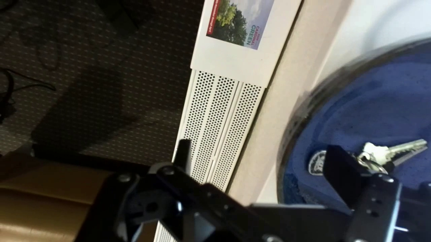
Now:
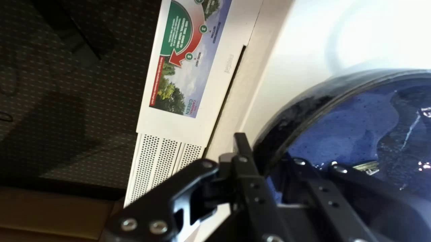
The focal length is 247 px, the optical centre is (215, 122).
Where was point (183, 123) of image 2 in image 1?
[243, 57]
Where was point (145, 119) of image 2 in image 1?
[201, 51]
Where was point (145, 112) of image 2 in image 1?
[201, 42]
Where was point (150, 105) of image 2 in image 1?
[207, 34]
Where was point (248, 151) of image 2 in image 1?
on the gripper
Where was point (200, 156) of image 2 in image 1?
[258, 100]
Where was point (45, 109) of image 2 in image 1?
[85, 84]
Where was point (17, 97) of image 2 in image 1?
[59, 72]
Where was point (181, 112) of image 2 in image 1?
[242, 42]
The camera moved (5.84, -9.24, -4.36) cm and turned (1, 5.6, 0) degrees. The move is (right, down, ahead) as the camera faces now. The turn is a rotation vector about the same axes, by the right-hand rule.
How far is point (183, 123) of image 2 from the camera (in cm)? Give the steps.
Match in image 1: (243, 57)
Lens distortion: small
Corrected for the turn = (243, 57) rotated by (-1, -5.6, 0) degrees = (219, 62)
Parallax in y = 62 - 123 = -61 px
Pixels from centre = 62 - 122 = -60 px
Depth = (focal length * move down - pixels from centre * move ahead) / parallax = (247 * (-9.24) - (-60) * (-4.36)) / (-61) = (-2282.28 - 261.6) / (-61) = -2543.88 / (-61) = 41.7 cm
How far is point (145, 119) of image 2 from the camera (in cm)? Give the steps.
Match in image 1: (201, 51)
Lens distortion: small
Corrected for the turn = (201, 51) rotated by (-1, -5.6, 0) degrees = (177, 55)
Parallax in y = 55 - 119 = -64 px
Pixels from centre = 55 - 122 = -67 px
Depth = (focal length * move down - pixels from centre * move ahead) / parallax = (247 * (-9.24) - (-67) * (-4.36)) / (-64) = (-2282.28 - 292.12) / (-64) = -2574.4 / (-64) = 40.2 cm
